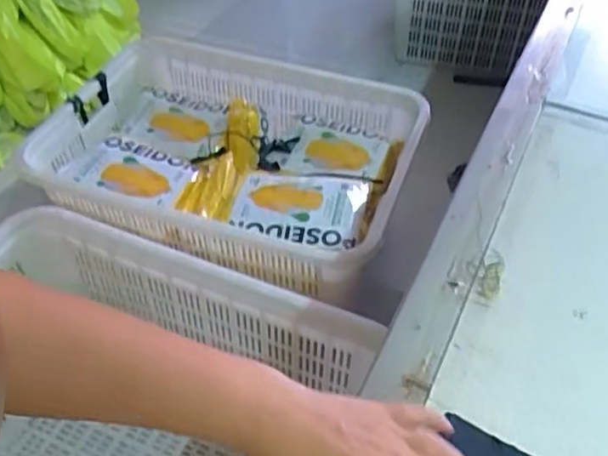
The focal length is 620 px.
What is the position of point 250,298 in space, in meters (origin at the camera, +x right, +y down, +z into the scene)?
(-0.094, 0.123, 1.100)

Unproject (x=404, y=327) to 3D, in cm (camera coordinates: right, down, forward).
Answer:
(8.5, 8.5, 53.0)

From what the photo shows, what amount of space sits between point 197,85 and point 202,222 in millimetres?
514

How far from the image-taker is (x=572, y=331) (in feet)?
1.728

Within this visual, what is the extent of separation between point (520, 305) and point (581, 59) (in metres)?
0.419

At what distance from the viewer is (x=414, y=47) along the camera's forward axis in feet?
7.038

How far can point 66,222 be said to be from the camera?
1.171 metres

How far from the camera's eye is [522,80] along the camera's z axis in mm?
778

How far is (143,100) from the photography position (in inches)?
65.26

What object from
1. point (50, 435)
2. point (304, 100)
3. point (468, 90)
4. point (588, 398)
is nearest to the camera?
point (588, 398)

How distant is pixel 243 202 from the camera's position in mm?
1348

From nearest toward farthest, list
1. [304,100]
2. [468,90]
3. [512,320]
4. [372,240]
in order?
[512,320]
[372,240]
[304,100]
[468,90]

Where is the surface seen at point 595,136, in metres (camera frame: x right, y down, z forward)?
(0.331, -0.104, 0.703)

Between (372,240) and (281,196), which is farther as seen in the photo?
(281,196)

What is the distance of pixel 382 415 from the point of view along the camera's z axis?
396 millimetres

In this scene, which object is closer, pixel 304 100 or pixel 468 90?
pixel 304 100

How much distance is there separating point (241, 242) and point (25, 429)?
59.8 centimetres

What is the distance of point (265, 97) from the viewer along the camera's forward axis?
1.614 meters

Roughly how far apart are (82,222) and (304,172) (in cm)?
50.8

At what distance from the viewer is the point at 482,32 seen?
2.052 metres

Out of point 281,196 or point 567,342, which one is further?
point 281,196

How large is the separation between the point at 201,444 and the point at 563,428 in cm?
95.2

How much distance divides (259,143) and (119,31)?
2.693ft
